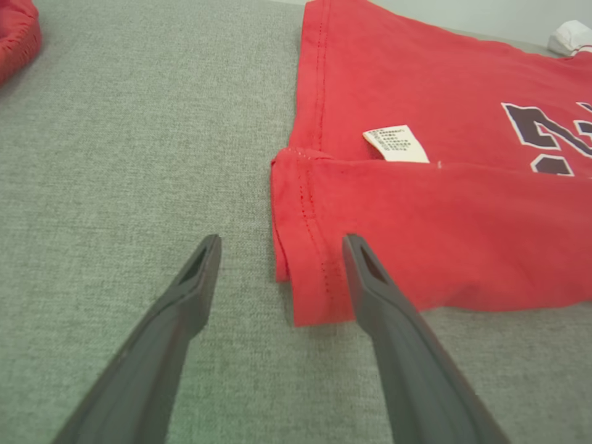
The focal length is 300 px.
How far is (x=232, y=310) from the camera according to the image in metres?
0.11

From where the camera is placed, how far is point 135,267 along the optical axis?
0.377 feet

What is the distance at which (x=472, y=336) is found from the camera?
0.12 meters

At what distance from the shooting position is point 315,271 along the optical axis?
11.5 cm

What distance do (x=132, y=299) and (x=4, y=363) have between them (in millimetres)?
48

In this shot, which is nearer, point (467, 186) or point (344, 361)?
point (344, 361)

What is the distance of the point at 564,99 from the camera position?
0.24m

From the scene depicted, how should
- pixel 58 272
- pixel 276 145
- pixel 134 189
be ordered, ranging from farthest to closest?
pixel 276 145
pixel 134 189
pixel 58 272

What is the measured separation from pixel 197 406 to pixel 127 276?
0.182 ft

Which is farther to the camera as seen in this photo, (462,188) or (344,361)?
(462,188)

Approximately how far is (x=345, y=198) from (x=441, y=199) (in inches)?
1.72

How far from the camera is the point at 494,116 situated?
0.20 metres

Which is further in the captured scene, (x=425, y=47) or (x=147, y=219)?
(x=425, y=47)

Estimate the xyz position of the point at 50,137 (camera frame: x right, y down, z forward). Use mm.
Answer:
(-121, -42, 139)

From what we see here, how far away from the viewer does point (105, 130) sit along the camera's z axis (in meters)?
0.15

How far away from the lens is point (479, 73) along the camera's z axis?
0.23m

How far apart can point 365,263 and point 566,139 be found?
0.20 m

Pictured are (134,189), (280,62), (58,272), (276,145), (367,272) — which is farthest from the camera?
(280,62)

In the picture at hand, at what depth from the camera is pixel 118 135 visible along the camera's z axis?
0.14m

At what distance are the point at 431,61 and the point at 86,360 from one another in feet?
0.92

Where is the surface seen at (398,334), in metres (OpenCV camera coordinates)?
(0.025, 0.027, 0.071)

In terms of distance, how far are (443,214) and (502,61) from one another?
20.6cm

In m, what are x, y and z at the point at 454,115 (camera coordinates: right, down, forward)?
(0.102, -0.069, 0.196)
